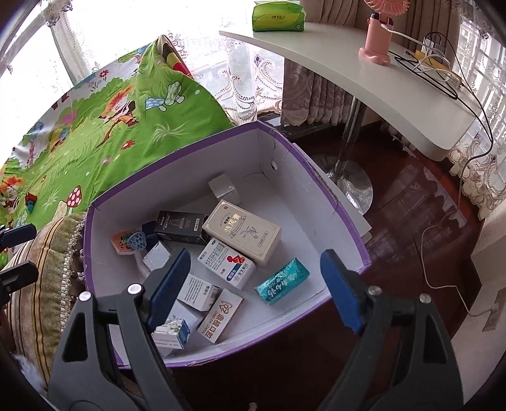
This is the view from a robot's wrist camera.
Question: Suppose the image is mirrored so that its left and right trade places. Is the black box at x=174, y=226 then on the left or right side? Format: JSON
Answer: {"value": "right"}

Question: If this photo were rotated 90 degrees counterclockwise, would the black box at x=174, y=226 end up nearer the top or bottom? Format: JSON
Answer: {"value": "bottom"}

